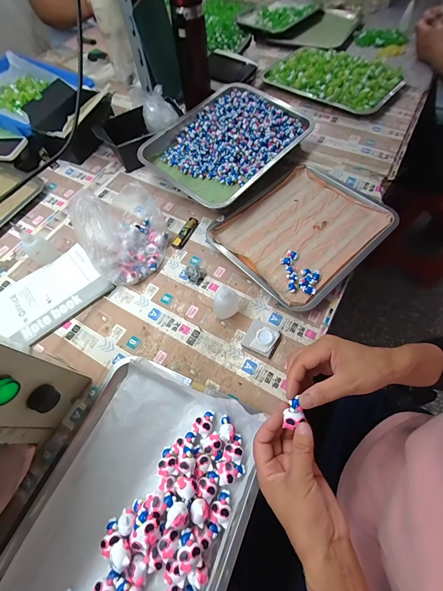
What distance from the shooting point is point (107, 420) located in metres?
0.377

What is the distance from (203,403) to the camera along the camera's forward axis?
0.374 meters

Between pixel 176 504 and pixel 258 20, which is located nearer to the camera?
pixel 176 504

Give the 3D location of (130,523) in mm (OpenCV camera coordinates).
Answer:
(-107, 270, 303)

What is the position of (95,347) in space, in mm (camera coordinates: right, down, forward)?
(-211, 88, 439)

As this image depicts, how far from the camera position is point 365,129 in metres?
0.593

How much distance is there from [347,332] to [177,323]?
874mm

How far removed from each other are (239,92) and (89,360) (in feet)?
2.186

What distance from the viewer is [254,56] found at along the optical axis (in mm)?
720

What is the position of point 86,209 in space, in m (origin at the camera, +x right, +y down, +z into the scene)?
(-0.230, -0.147, 0.452)

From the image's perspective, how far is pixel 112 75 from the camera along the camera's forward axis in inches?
30.68

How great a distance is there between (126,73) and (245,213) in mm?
565

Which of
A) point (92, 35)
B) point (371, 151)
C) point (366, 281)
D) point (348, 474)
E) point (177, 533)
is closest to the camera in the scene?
point (177, 533)

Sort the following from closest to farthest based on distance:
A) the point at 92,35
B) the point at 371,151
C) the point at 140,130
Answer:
the point at 371,151
the point at 140,130
the point at 92,35

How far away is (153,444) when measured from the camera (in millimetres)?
360

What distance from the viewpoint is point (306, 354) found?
0.979 ft

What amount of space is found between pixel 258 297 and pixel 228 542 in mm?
338

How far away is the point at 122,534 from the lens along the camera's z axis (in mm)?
298

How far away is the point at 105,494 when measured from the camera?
1.099ft

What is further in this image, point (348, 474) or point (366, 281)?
point (366, 281)

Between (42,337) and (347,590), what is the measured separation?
510 mm

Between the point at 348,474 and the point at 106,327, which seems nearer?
the point at 348,474

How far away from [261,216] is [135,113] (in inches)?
15.10
